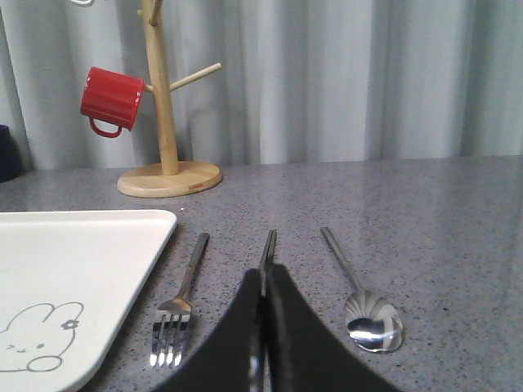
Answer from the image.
Right or left — which way should the gripper go to back away from the spoon handle near (x=346, y=265)? Return JSON. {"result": "left"}
Left or right: which way does the spoon handle near (x=346, y=265) travel to reach the plate near (x=75, y=267) in this shot? Return JSON. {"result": "left"}
Is it true that advancing the gripper 0.3 meters would make its fingertips overshoot the spoon handle near (x=346, y=265)? Return JSON. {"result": true}
